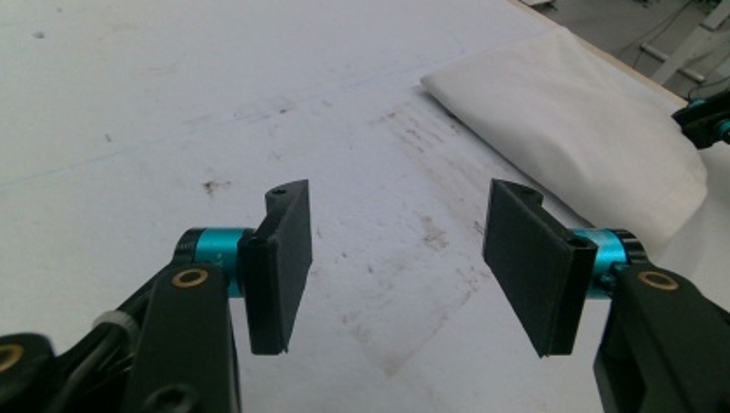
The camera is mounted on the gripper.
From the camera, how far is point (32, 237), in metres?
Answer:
0.149m.
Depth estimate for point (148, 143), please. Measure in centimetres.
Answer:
19.5cm.
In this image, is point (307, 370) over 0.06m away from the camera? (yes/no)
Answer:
Yes.
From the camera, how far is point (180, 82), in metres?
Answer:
0.232m.
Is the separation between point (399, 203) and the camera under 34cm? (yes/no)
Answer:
Yes.
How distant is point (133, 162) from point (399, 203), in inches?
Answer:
5.4in.
